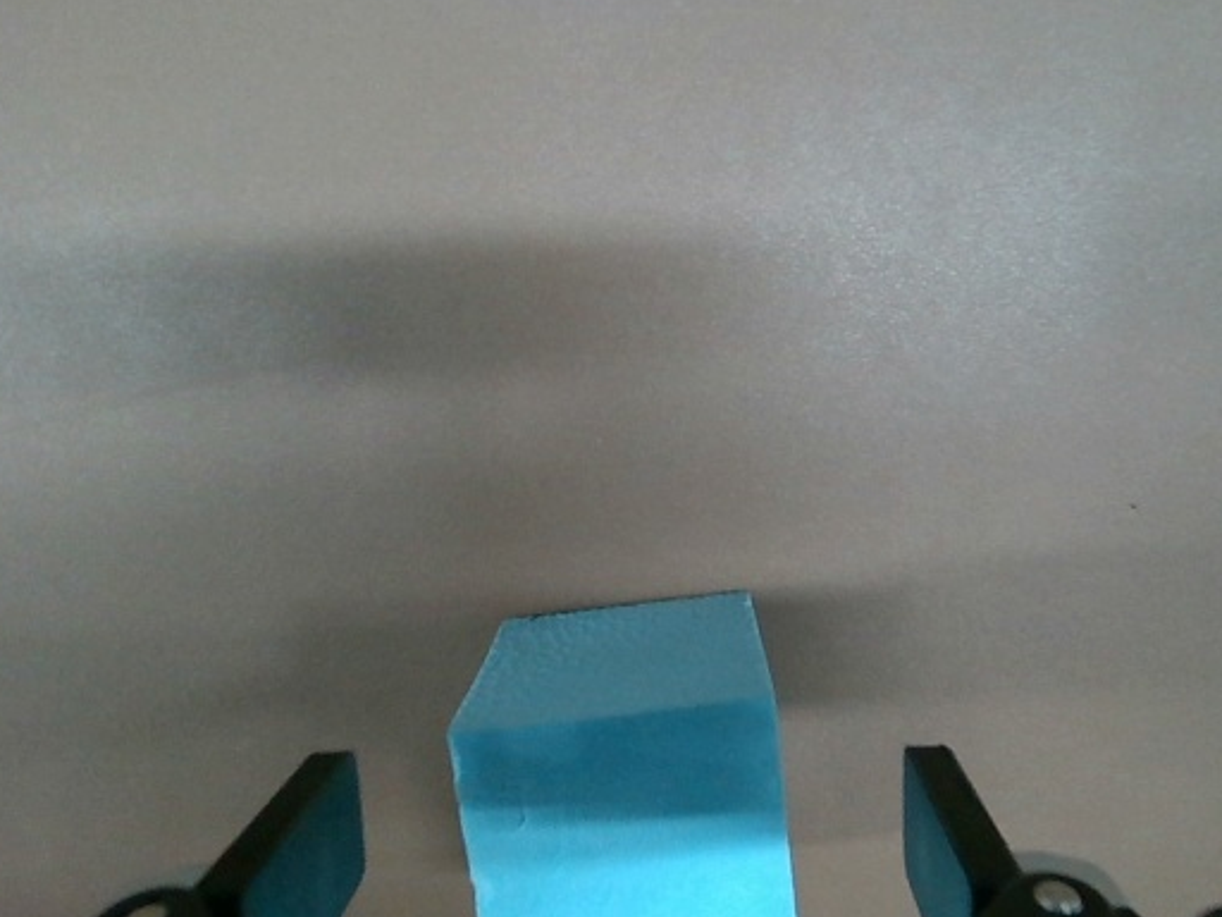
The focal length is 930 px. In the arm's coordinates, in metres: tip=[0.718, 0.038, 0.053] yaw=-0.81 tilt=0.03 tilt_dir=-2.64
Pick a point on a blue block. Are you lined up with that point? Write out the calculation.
Blue block: pixel (619, 729)
Where the gripper would land: (634, 760)
Gap right in the image ~ -0.002 m
Gap up in the image ~ 0.006 m
Image right, in the arm's axes = (cos(yaw), sin(yaw)) = (cos(-0.81), sin(-0.81)) = (0.689, -0.724)
Image up, in the arm's axes = (-sin(yaw), cos(yaw)) = (0.724, 0.689)
Move = gap right * image right + gap up * image up = -0.002 * (0.689, -0.724) + 0.006 * (0.724, 0.689) = (0.003, 0.006) m
Target = tip + move = (0.718, 0.038) + (0.003, 0.006) = (0.721, 0.044) m
Length of the move = sqrt(0.003**2 + 0.006**2) = 0.007 m
Lined up (within 0.02 m)? 0.007 < 0.02, so yes
